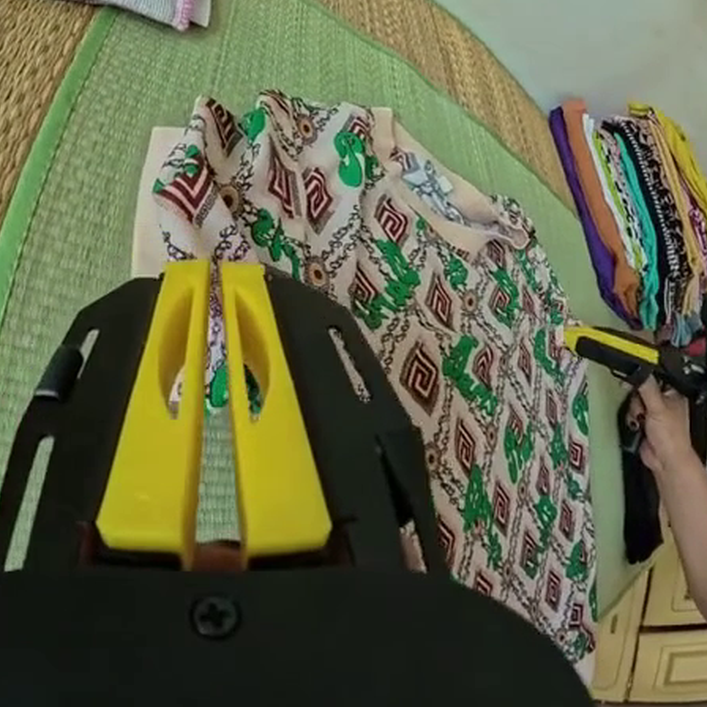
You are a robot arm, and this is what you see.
Let me know the depth of the spot at (447, 300).
A. 32.6 cm B. 89.5 cm C. 54.0 cm
Answer: C
Checking: how far is the spot at (202, 51) from my camera right now?
A. 154.1 cm B. 322.2 cm C. 35.2 cm D. 73.7 cm
Answer: C
Depth order question: does the spot at (543, 93) come after the spot at (524, 486) going away from the camera?
A. Yes B. No
Answer: A
Depth of the spot at (174, 10) from the viewer?
A. 73.4 cm B. 112.8 cm C. 47.8 cm D. 31.1 cm
Answer: D
